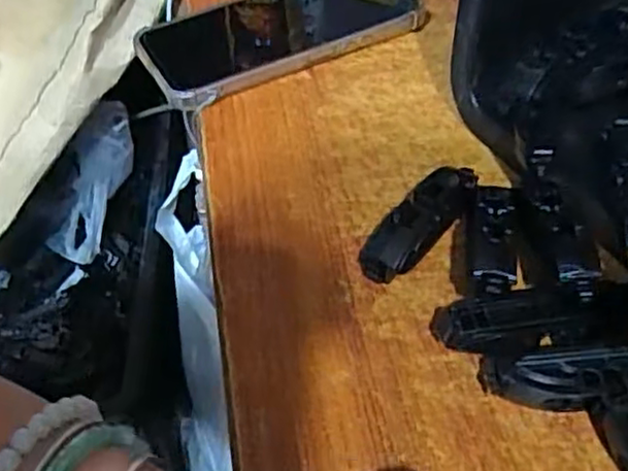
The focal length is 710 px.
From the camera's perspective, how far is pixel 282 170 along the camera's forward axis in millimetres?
354

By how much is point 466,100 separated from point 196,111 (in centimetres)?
14.8

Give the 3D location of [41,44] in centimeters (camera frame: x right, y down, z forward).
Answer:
(-29.6, -20.7, 74.2)

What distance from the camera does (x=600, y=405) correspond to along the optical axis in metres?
0.252

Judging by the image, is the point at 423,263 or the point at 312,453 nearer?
the point at 312,453

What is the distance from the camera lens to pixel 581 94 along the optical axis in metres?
0.334

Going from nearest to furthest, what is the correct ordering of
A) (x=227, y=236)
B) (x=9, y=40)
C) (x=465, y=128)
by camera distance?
(x=227, y=236) → (x=465, y=128) → (x=9, y=40)

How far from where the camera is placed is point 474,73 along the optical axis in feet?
1.142

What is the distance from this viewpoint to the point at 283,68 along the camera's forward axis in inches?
15.93

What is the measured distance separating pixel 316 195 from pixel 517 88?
103 mm

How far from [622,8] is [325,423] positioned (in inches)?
9.50

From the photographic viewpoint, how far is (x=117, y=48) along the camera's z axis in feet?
2.146

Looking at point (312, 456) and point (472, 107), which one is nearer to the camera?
point (312, 456)

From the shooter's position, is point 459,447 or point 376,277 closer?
point 459,447

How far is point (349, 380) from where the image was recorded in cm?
27.3

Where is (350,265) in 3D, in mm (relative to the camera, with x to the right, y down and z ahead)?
(15, 13, 311)

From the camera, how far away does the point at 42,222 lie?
780mm

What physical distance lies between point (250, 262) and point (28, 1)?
57.5 centimetres

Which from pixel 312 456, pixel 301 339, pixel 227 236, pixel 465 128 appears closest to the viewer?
pixel 312 456

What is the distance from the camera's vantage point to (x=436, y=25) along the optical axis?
1.454ft

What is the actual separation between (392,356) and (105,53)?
0.487 meters

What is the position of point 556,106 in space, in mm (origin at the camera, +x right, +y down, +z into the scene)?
(108, -58, 328)

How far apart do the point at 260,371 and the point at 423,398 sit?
0.063m
